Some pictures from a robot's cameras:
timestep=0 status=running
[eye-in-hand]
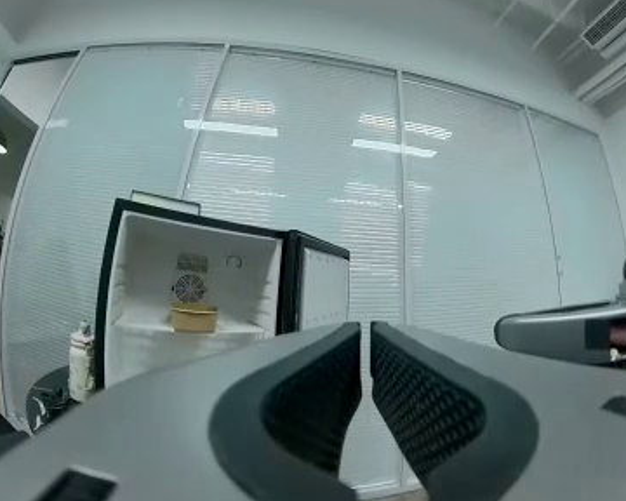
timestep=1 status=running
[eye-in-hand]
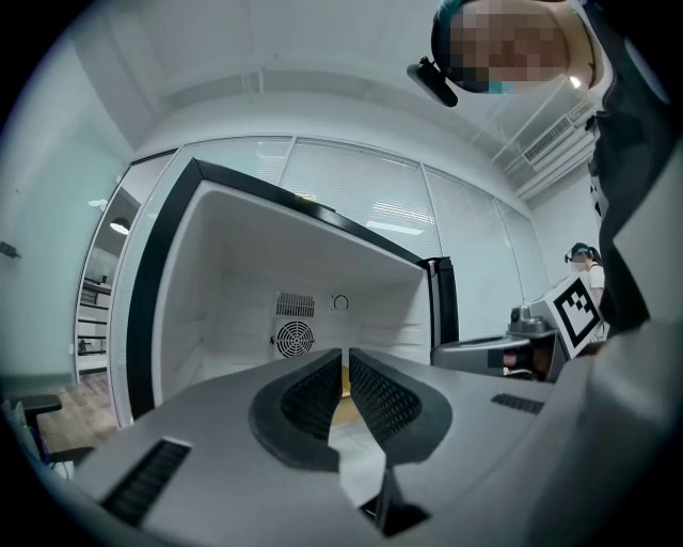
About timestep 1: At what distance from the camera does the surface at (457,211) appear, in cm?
112.2 cm

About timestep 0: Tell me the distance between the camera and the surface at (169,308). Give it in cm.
73.8 cm

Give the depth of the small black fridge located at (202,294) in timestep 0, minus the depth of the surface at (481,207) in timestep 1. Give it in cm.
-46.2 cm

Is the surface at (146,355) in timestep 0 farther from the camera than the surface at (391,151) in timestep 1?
No

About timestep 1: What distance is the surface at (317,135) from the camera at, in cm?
103.6 cm

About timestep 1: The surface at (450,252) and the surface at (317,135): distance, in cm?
134.1 cm

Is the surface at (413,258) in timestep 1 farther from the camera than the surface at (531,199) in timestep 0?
No

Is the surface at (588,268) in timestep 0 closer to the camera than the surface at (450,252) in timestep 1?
No

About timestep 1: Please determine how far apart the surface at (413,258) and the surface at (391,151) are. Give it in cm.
133.3 cm

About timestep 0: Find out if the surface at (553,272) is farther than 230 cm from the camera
No

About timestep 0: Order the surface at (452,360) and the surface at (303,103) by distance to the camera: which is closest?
The surface at (452,360)

